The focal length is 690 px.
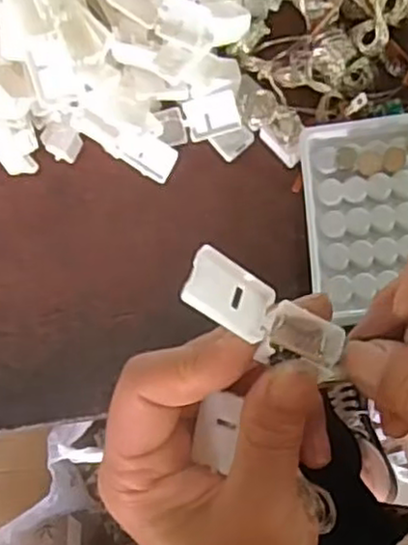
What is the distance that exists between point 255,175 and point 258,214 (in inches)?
0.83

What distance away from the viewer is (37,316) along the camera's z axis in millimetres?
383

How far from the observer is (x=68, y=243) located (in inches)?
15.34

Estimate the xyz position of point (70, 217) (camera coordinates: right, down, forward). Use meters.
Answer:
(-0.072, -0.028, 0.393)

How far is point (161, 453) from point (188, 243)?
17.5 cm

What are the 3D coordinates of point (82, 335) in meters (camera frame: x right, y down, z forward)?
(-0.065, 0.034, 0.374)

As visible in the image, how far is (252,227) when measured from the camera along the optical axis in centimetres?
37.7

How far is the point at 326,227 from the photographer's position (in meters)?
0.339

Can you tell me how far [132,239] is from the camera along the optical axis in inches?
15.04

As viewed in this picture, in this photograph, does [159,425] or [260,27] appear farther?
[260,27]

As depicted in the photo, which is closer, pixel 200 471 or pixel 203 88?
pixel 200 471

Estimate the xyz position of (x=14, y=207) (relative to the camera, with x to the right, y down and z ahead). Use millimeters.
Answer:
(-104, -34, 403)

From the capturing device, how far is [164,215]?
38.3cm

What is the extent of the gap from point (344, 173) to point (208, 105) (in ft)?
0.269

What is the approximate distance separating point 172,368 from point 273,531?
6.2 cm

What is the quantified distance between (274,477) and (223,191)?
0.202 meters

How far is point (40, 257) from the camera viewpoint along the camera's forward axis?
1.288 ft

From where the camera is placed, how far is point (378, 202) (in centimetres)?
33.7

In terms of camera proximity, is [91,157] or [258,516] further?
[91,157]

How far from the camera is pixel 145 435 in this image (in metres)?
0.217

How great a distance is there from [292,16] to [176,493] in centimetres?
26.6
